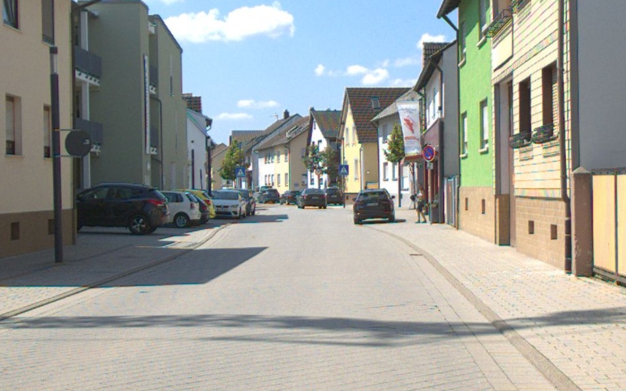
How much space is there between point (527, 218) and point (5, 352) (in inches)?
576

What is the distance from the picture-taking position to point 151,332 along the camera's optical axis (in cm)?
1165

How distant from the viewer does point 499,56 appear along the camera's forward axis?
1052 inches

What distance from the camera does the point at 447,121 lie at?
4398 cm

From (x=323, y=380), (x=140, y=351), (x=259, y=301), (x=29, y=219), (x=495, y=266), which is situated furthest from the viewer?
(x=29, y=219)

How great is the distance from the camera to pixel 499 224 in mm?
28077

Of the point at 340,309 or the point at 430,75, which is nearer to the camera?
the point at 340,309

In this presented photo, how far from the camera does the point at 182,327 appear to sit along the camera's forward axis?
1195 centimetres

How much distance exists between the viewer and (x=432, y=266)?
2194 cm

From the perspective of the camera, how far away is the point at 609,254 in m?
16.9

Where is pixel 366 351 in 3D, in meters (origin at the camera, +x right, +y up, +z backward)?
(0.49, -1.37, -10.16)

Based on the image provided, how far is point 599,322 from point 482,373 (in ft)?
10.5

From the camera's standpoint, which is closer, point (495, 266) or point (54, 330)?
point (54, 330)

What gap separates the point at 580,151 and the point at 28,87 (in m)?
14.6

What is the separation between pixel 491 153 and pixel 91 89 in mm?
29423

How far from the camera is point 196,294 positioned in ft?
52.9

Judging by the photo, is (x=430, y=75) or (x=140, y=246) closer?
(x=140, y=246)

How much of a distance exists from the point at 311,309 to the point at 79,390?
5812mm

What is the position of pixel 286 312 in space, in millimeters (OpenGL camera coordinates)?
(-319, -1360, -13392)

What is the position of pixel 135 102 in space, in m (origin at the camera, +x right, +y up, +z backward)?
(-8.63, 4.34, -54.02)

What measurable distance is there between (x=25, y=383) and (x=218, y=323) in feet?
12.4

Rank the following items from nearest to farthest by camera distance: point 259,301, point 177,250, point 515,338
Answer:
point 515,338 < point 259,301 < point 177,250

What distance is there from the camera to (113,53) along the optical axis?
54.0 m
